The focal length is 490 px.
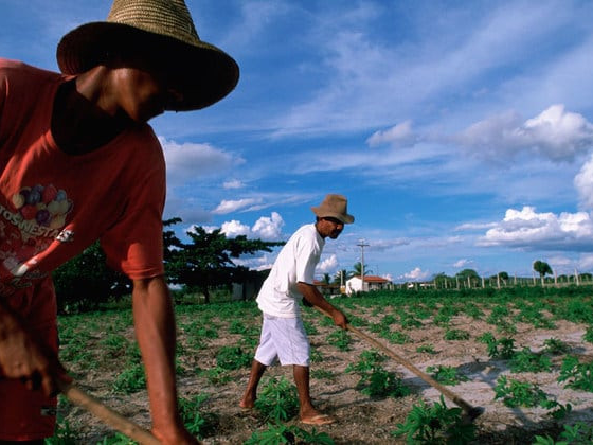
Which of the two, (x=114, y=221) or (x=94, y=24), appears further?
(x=114, y=221)

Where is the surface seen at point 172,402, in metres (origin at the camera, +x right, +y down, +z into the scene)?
(-0.41, 0.59, 1.60)

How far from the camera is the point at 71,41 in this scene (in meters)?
1.65

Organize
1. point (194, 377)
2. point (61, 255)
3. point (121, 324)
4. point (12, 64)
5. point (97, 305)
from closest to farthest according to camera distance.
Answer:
point (12, 64), point (61, 255), point (194, 377), point (121, 324), point (97, 305)

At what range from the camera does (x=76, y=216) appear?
5.54 ft

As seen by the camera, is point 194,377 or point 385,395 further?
point 194,377

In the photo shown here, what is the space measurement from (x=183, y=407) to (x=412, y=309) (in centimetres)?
1304

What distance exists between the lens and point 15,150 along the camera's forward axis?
59.1 inches

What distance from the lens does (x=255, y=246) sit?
34050 millimetres

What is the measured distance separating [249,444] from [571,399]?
10.2 feet

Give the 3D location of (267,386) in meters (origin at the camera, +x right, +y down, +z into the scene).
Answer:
(-0.27, 1.50, 4.48)

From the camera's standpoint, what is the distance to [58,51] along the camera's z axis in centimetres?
170

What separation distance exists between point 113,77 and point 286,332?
326 centimetres

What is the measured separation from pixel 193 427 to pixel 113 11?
296cm

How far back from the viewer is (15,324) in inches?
55.2

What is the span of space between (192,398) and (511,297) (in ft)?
72.8

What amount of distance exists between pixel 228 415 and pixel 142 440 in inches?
122

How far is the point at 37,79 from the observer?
151 cm

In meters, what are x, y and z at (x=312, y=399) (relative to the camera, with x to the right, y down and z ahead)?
(0.16, 1.80, 4.98)

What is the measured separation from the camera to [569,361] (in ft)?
16.4

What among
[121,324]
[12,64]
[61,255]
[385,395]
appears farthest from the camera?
[121,324]

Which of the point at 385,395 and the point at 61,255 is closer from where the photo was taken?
the point at 61,255

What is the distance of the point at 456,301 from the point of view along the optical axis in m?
21.7
